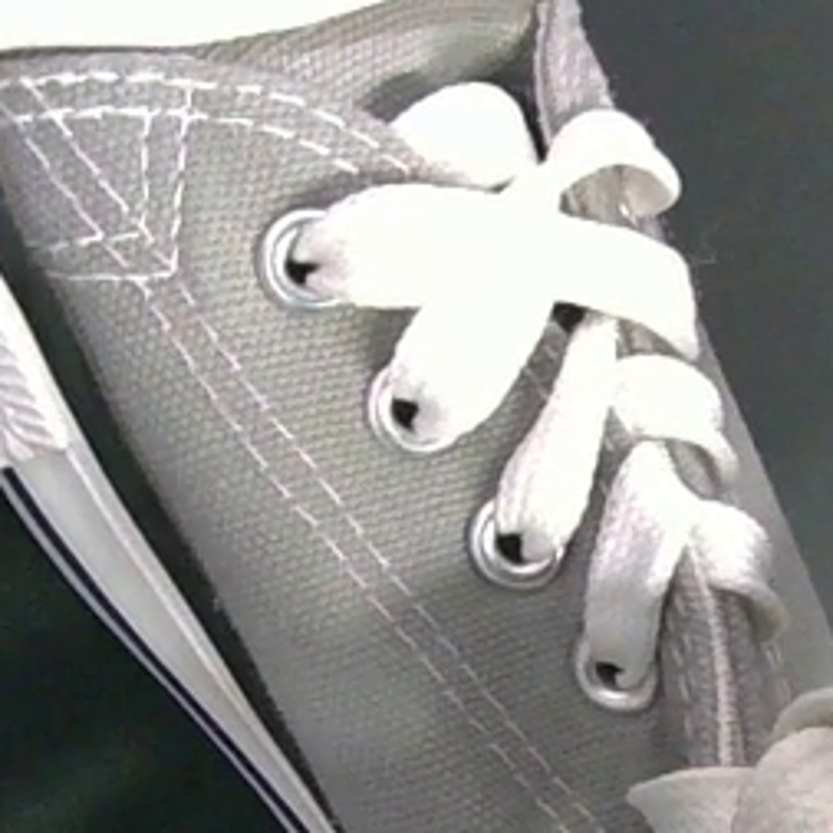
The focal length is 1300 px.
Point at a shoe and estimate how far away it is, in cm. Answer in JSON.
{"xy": [265, 202], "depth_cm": 11.6}
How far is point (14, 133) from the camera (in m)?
0.11
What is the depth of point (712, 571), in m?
0.12
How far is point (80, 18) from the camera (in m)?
0.11
